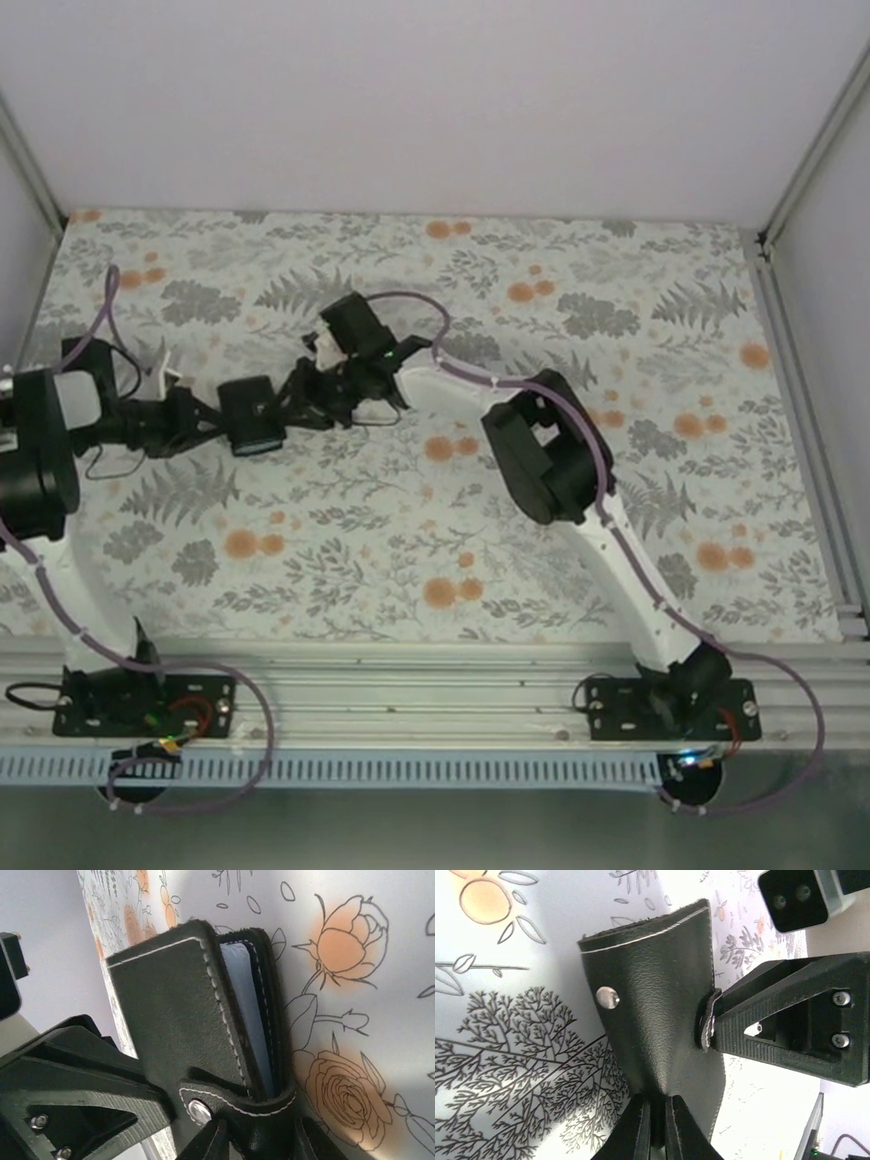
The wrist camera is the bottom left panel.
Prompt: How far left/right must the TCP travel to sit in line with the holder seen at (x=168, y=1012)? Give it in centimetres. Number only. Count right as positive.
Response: -2.9

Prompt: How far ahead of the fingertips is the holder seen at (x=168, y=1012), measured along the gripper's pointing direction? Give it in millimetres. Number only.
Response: 11

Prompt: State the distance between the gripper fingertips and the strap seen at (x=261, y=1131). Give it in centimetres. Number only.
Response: 1.7

